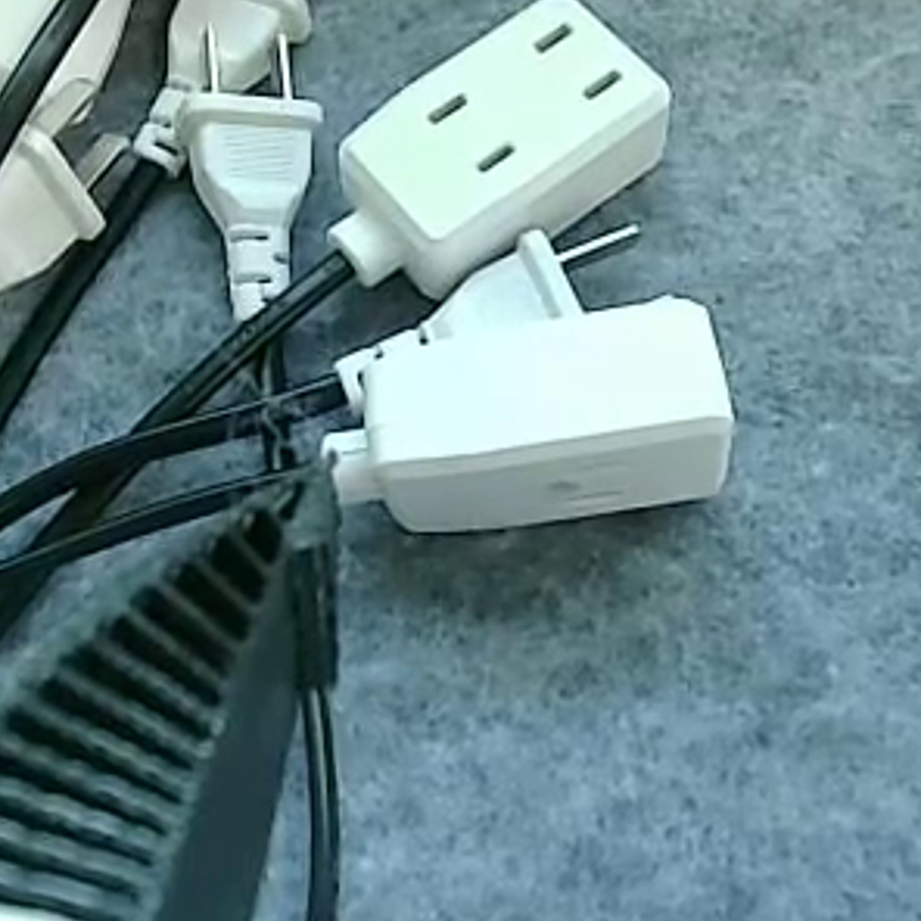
How wide is the white adapter block at (598,412) where the fingers would close on it in cm? Reply in plain English.
I'd estimate 3.0 cm.
Next: overall length of the white adapter block at (598,412). Report lengths in cm. Reply in plain English.
I make the white adapter block at (598,412) about 6.0 cm.
